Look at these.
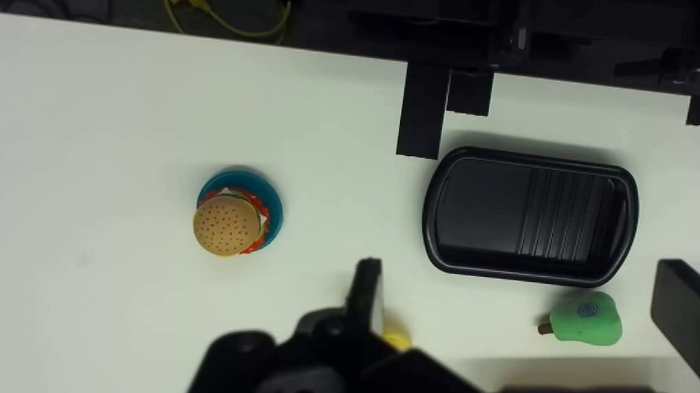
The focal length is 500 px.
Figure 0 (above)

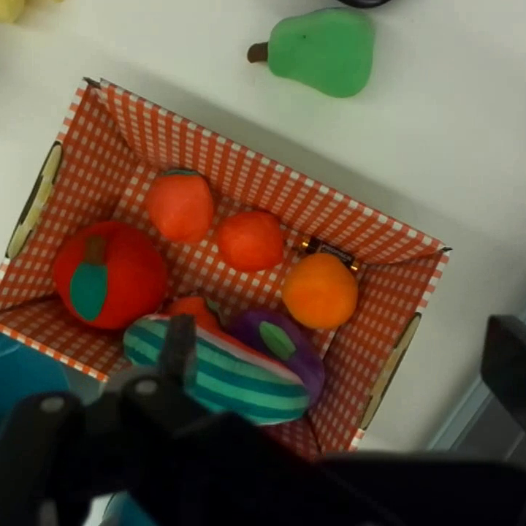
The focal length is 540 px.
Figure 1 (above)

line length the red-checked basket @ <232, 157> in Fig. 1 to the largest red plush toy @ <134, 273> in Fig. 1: 0.105 m.
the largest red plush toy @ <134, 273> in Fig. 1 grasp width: 0.077 m.
